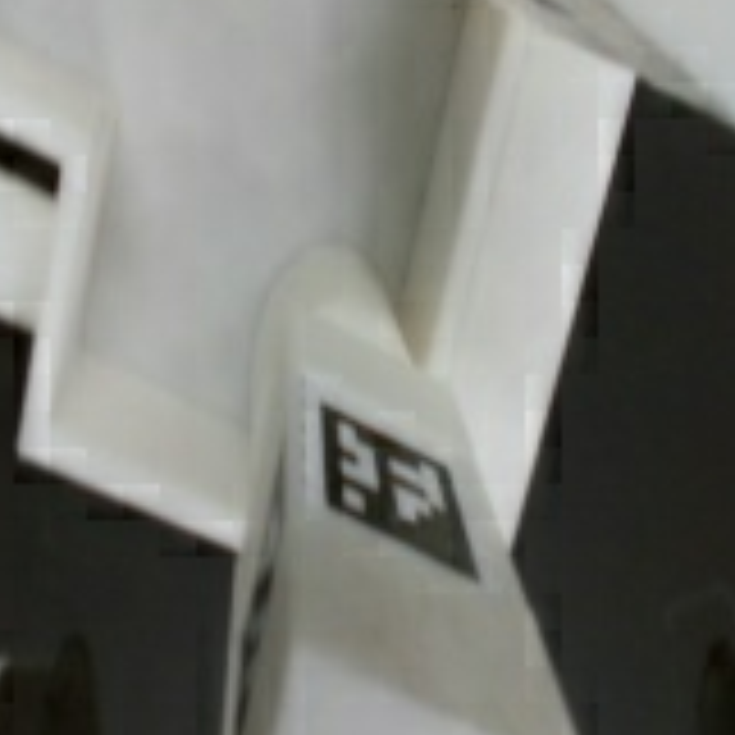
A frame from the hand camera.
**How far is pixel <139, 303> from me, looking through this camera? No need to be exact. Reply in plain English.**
Relative to the camera, pixel <139, 303> sits at a depth of 15 cm.

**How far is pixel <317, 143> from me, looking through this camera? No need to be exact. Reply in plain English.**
Relative to the camera, pixel <317, 143> sits at a depth of 15 cm.

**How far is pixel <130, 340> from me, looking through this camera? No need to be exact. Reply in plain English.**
Relative to the camera, pixel <130, 340> sits at a depth of 15 cm.

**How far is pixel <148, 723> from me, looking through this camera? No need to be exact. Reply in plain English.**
Relative to the camera, pixel <148, 723> sits at a depth of 17 cm.

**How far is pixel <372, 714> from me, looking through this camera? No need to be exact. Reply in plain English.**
Relative to the camera, pixel <372, 714> sits at a depth of 7 cm.

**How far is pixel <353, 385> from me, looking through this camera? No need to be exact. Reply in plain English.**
Relative to the camera, pixel <353, 385> sits at a depth of 11 cm.

